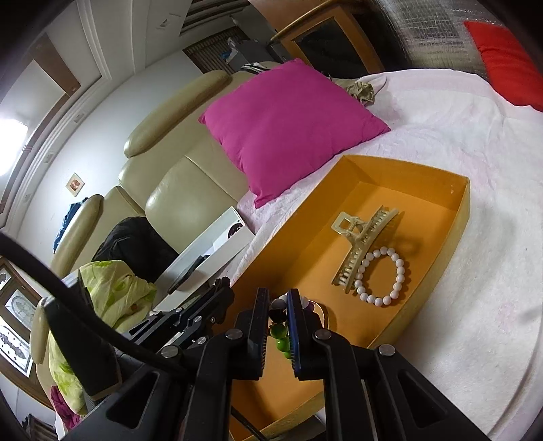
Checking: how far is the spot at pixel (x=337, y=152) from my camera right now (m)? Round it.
0.45
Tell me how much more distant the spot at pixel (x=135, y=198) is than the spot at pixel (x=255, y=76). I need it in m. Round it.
0.17
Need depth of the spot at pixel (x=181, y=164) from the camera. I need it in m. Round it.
0.57
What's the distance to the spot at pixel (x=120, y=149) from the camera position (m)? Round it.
2.70
